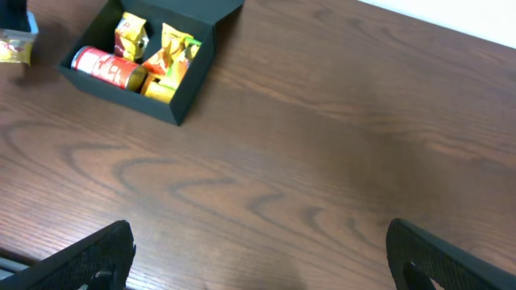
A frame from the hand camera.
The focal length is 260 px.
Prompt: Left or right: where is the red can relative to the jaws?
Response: Easy: left.

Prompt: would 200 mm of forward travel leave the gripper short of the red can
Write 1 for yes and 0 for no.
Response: 1

